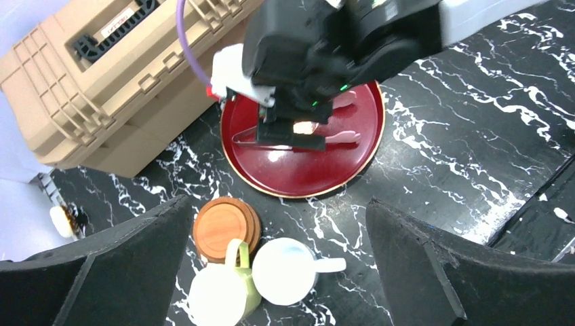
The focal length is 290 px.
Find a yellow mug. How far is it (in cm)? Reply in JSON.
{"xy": [224, 298], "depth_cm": 38.2}
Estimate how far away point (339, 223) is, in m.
0.49
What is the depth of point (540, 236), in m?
0.42
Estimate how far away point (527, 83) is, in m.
0.48
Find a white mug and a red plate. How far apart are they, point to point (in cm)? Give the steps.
White mug: at (286, 266), depth ≈ 39.9 cm
Red plate: at (298, 173), depth ≈ 52.4 cm
Offset in the image plane ≈ 12.5 cm
Depth offset = 52.4 − 39.9 = 12.5 cm
Straight-line distance = √(offset in the image plane² + depth offset²) = √(12.5² + 12.5²) = 17.7 cm
